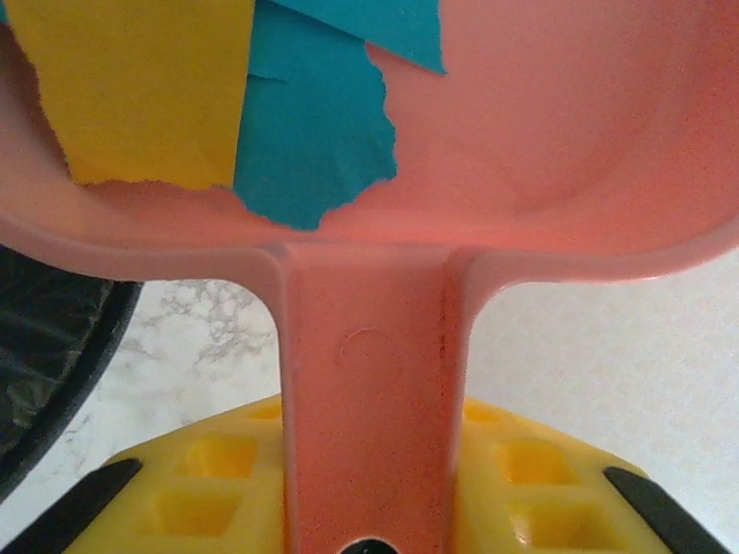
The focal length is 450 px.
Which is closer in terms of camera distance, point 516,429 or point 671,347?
point 516,429

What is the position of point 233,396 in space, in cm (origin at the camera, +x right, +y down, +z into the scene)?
(-18.3, 16.6, 61.5)

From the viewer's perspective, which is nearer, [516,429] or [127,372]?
[516,429]

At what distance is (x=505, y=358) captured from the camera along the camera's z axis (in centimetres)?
83.7

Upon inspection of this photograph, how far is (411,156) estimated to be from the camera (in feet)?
0.28

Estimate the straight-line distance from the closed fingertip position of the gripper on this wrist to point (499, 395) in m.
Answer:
0.80

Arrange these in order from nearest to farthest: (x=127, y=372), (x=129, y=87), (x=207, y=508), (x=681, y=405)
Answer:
1. (x=207, y=508)
2. (x=129, y=87)
3. (x=127, y=372)
4. (x=681, y=405)

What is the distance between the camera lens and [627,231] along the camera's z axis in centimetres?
7.2

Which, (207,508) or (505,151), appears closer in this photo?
(207,508)

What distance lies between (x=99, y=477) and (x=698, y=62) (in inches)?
4.67

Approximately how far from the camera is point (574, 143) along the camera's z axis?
86 mm

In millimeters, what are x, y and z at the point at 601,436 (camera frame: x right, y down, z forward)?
(402, 279, 773)

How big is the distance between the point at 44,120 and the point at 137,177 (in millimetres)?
17

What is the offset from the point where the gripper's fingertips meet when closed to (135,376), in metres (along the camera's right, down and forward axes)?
(-0.235, 0.073, 0.357)

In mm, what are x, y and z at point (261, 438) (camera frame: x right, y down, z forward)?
(-18, 28, 76)

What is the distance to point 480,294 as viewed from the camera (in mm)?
60

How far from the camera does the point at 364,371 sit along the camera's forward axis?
6.6 cm

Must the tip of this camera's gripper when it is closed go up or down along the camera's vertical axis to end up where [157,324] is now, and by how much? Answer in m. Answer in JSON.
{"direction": "down", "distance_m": 0.025}

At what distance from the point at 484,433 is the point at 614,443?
0.84 metres

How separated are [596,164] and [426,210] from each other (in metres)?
0.03

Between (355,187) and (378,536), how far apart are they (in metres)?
0.06

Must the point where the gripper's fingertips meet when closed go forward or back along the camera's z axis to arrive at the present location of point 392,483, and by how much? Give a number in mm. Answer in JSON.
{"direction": "back", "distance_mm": 26}

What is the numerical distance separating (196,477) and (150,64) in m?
0.07

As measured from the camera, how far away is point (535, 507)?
60mm

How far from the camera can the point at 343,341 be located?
64 mm

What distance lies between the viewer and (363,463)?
0.07 meters

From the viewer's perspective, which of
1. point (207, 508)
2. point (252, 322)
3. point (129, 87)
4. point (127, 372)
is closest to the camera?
point (207, 508)
